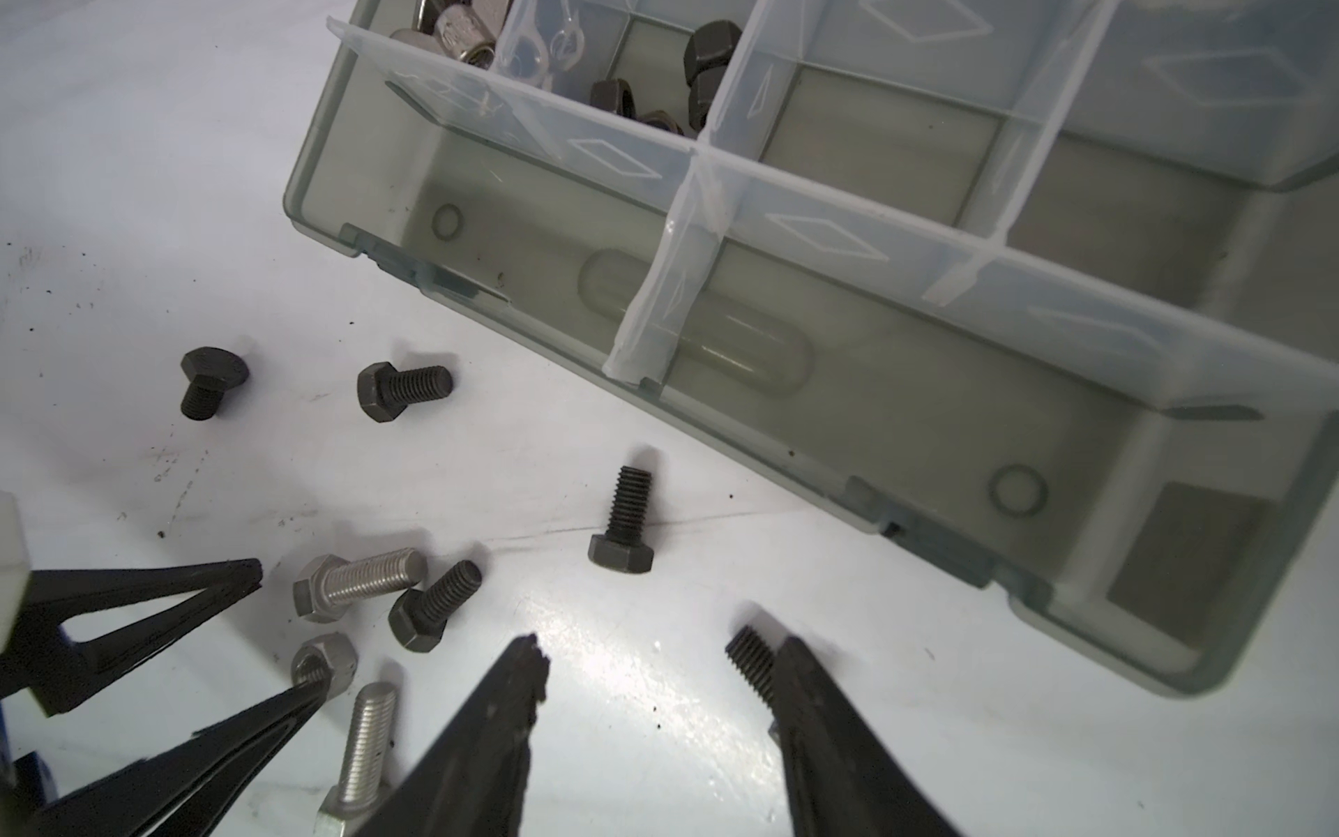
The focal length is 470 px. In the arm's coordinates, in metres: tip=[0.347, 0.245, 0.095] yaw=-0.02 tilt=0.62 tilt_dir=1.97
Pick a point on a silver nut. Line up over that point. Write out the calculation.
Silver nut: at (325, 663)
Going straight down, the gripper lands at: (708, 560)
Error right in the image: about -0.166 m
Error up in the image: about -0.049 m
Image right, in the arm's axes = (cos(yaw), sin(yaw)) = (cos(-0.02), sin(-0.02)) = (1.000, -0.020)
Image up, in the arm's axes = (-sin(yaw), cos(yaw)) = (0.020, 1.000)
Move = error right * image right + error up * image up = -0.166 * (1.000, -0.020) + (-0.049) * (0.020, 1.000) = (-0.167, -0.046) m
New position = tip + move = (0.347, 0.245) + (-0.167, -0.046) = (0.180, 0.199) m
Distance to move = sqrt((-0.167)^2 + (-0.046)^2) = 0.173 m
Lined up before the move (within 0.02 m)? 0.173 >= 0.02, so no
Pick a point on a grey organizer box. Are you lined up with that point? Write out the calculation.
Grey organizer box: at (834, 434)
Going straight down, the gripper lands at: (708, 560)
Error right in the image: about 0.045 m
Error up in the image: about 0.044 m
Image right, in the arm's axes = (cos(yaw), sin(yaw)) = (cos(-0.02), sin(-0.02)) = (1.000, -0.020)
Image up, in the arm's axes = (-sin(yaw), cos(yaw)) = (0.020, 1.000)
Move = error right * image right + error up * image up = 0.045 * (1.000, -0.020) + 0.044 * (0.020, 1.000) = (0.046, 0.043) m
New position = tip + move = (0.347, 0.245) + (0.046, 0.043) = (0.393, 0.288) m
Distance to move = sqrt(0.046^2 + 0.043^2) = 0.063 m
Lined up (within 0.02 m)? 0.063 >= 0.02, so no
